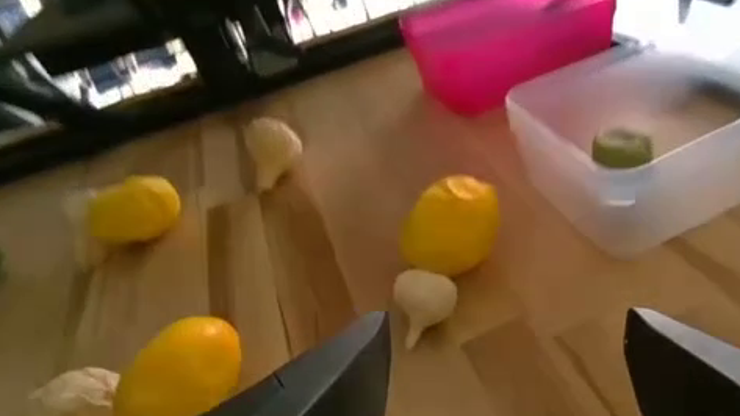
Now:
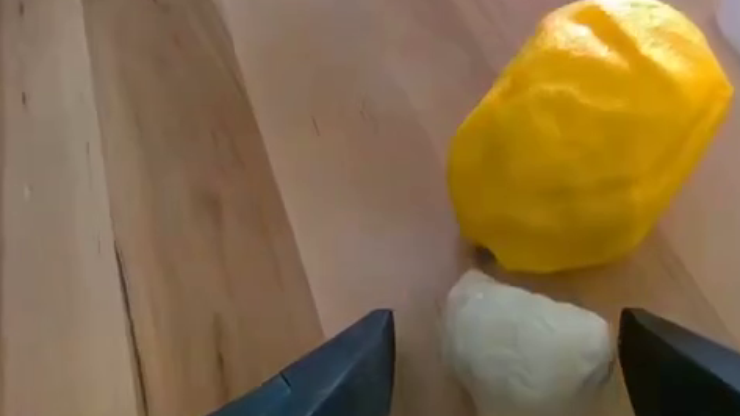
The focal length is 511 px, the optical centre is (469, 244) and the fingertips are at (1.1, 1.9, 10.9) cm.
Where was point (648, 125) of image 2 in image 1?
[459, 215]
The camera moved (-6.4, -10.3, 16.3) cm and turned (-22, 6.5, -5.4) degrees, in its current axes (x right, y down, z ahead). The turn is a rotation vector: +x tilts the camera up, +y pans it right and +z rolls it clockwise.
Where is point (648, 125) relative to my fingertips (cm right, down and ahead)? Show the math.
Match in image 1: (459, 215)
Lens distortion: small
With the camera's turn undone = (459, 215) rotated by (22, -6.5, 5.4) degrees = (409, -2)
Parallax in x = 409 − 648 = -239 px
Pixels from centre = 409 − 469 = -60 px
Depth = (focal length × move right − pixels from centre × move ahead) ÷ parallax = (511 × (-6.4) − (-60) × 16.3) ÷ (-239) = (-3270.4 − (-978)) ÷ (-239) = -2292.4 ÷ (-239) = 9.6 cm
Right of the camera = (x − centre x) × depth ÷ focal length = (648 − 469) × 9.6 ÷ 511 = 3.4 cm
Down from the camera = (y − centre y) × depth ÷ focal length = (125 − 244) × 9.6 ÷ 511 = -2.2 cm
Offset = (right, down, depth) − fingertips = (3.4, -2.2, 9.6) − (1.1, 1.9, 10.9) = (2.3, -4.1, -1.3) cm
Would closing now pinch that exact spot? no
